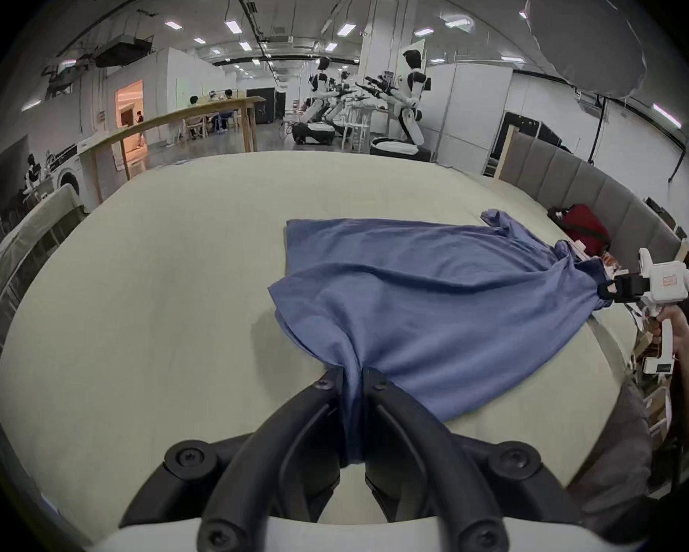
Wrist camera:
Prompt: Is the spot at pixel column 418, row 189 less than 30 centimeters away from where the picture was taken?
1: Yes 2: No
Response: 2

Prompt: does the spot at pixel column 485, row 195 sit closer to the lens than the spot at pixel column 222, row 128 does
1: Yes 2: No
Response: 1

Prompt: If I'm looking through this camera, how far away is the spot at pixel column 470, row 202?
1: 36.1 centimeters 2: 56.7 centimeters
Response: 2

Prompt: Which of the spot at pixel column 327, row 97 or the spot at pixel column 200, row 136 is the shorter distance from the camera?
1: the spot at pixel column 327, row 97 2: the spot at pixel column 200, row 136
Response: 1

